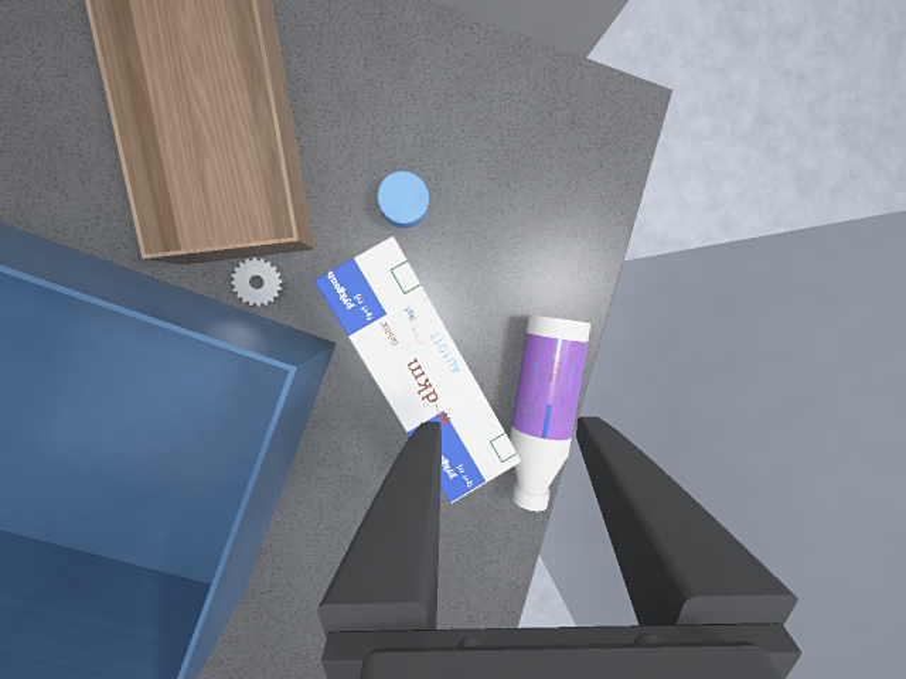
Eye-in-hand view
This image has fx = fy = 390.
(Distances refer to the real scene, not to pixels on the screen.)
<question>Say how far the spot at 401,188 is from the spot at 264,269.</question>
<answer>123 millimeters</answer>
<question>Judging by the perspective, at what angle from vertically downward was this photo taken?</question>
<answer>9 degrees</answer>
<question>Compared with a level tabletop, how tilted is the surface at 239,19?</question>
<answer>0 degrees</answer>
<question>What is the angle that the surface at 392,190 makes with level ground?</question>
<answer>0 degrees</answer>
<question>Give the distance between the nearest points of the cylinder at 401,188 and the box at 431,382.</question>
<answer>21 millimeters</answer>
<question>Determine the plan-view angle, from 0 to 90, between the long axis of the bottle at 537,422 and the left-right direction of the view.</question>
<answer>82 degrees</answer>
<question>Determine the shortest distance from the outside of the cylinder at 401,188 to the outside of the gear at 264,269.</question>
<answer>92 millimeters</answer>
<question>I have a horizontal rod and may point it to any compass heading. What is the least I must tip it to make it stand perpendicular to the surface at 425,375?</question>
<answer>90 degrees</answer>
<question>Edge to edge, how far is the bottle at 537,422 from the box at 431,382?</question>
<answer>11 millimeters</answer>
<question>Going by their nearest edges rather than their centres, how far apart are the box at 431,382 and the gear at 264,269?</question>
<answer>41 millimeters</answer>
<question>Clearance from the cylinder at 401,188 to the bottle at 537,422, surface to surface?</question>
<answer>118 millimeters</answer>
